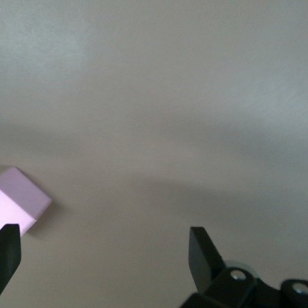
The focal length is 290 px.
How far ahead, along the approach direction, is the pink cube at (4, 204) from the gripper fingers? Reply in plain English.
13.6 cm.
The pink cube at (4, 204), left or right of the fingertips, and how much? Reply in plain English.
11.6 cm to the left, approximately.
